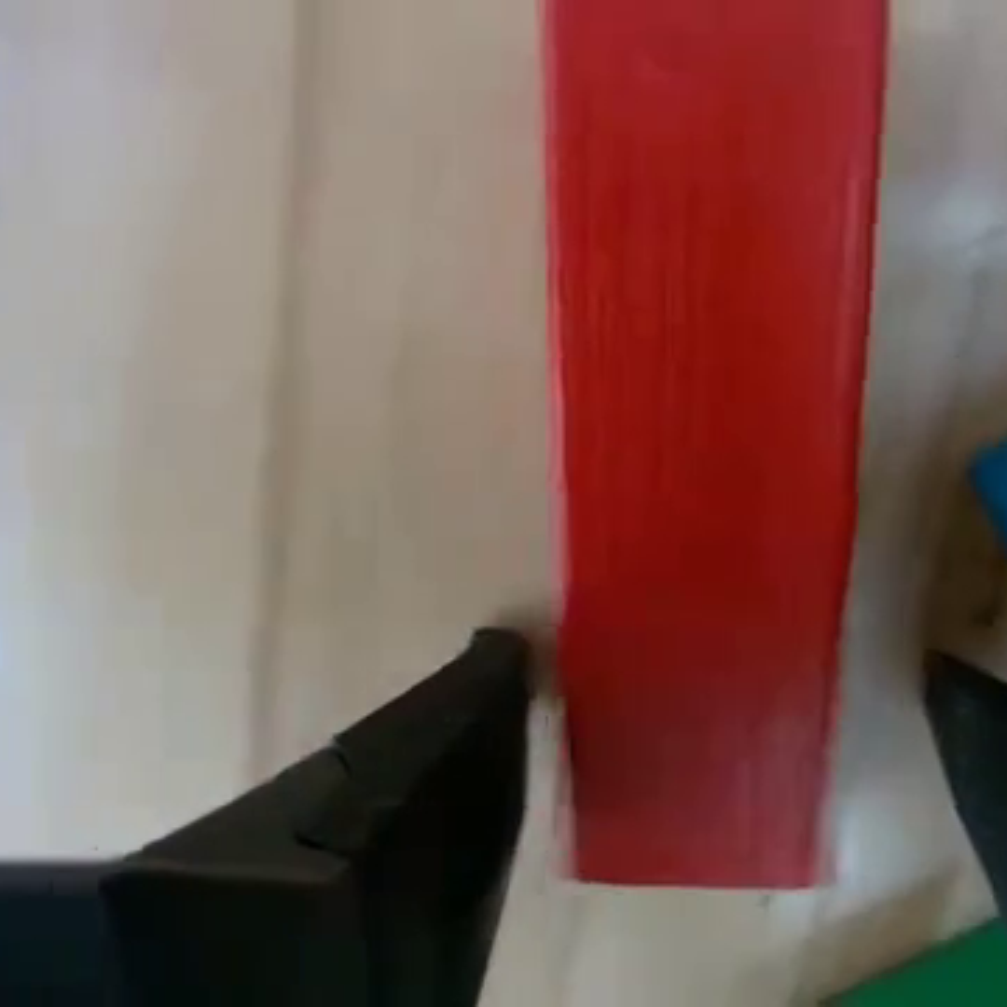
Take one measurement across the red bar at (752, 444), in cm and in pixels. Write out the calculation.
Physical size ≈ 2.8 cm
Endpoints: (560, 444), (860, 444)
Size in the image = 860 - 560 = 300 px
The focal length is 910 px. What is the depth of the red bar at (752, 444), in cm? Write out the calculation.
Distance = focal length * physical size / size in the image = 910 * 2.8 / 300 = 8.5 cm
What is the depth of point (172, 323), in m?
0.097
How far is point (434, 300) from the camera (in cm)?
9.5
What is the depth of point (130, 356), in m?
0.098
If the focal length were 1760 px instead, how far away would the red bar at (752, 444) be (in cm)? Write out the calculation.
Distance = focal length * physical size / size in the image = 1760 * 2.8 / 300 = 16.4 cm
